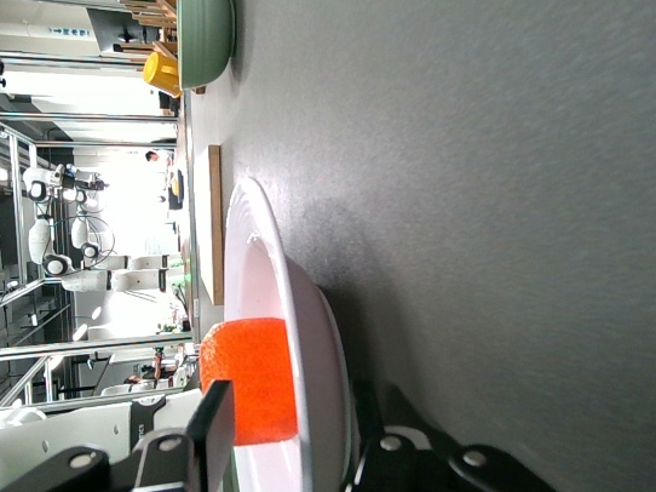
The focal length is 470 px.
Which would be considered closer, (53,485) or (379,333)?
(53,485)

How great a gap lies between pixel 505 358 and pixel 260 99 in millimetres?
305

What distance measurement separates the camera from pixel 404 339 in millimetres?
155

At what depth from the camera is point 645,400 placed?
77 mm

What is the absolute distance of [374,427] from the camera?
0.417 feet

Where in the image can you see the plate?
[270,272]

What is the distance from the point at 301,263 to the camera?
27.0 cm

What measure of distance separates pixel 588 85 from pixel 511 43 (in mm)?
24

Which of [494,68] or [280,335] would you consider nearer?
[494,68]

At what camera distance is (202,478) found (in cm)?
12.5

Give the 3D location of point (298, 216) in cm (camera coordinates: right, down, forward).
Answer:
(-1.8, -1.7, 27.5)

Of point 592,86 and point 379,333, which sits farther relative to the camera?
point 379,333

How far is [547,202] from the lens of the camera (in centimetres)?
9.4

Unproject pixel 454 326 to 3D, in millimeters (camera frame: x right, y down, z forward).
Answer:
(34, 22, 127)

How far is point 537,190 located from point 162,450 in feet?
0.347

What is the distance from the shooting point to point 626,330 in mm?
79

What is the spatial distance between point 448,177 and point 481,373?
51 millimetres

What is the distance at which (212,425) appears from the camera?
5.27 inches

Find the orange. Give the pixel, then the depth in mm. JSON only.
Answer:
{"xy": [253, 379], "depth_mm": 199}
